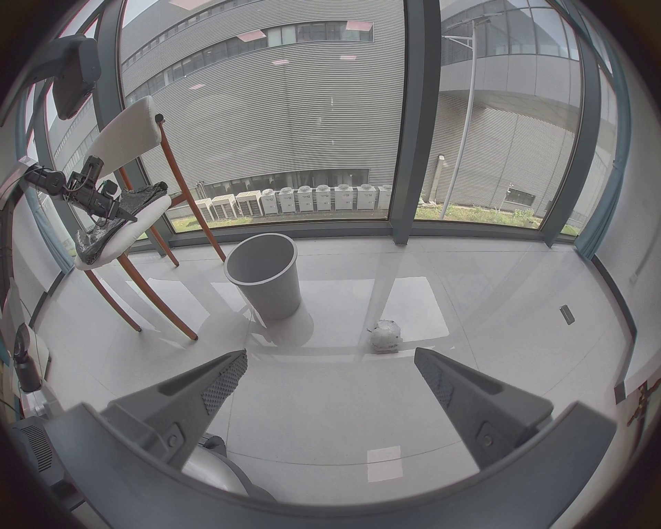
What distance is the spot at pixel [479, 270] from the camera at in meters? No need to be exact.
0.53 m.

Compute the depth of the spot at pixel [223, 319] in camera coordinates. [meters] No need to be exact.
0.42 m.

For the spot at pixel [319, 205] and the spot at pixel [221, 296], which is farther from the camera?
The spot at pixel [319, 205].

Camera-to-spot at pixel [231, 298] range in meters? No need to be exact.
0.47 m.

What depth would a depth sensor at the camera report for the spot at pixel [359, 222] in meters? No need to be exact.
0.68 m.

